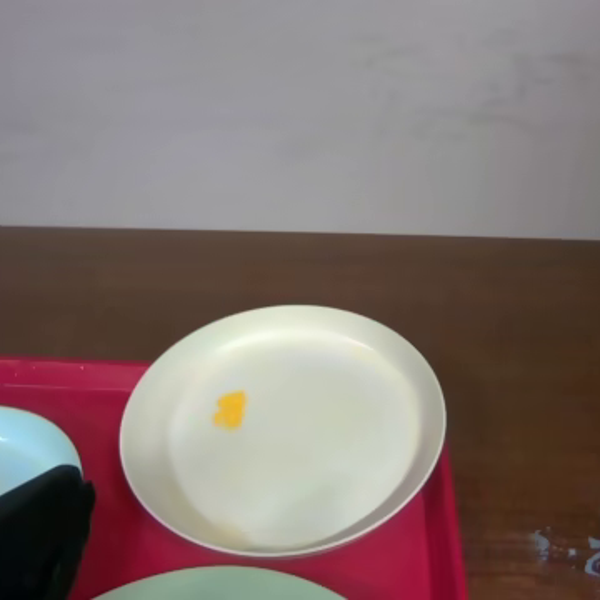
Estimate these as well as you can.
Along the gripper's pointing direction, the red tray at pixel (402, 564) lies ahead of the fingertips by 0.115 metres.
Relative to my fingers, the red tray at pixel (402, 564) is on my right.
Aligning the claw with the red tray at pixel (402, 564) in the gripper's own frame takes 0.028 metres to the right and 0.158 metres down.
